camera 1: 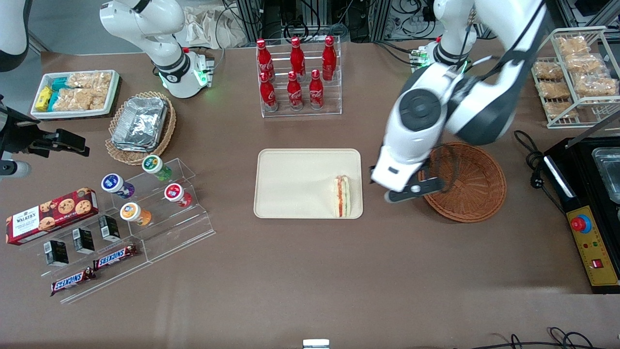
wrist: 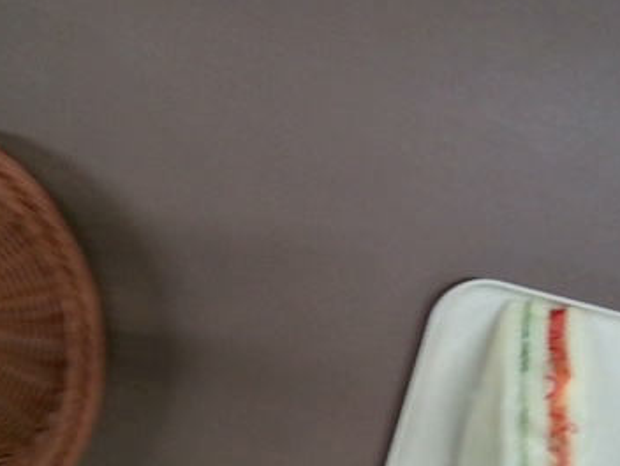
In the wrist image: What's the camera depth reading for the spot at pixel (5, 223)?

0.446 m.

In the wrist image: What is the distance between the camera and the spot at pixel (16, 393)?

0.462 m.

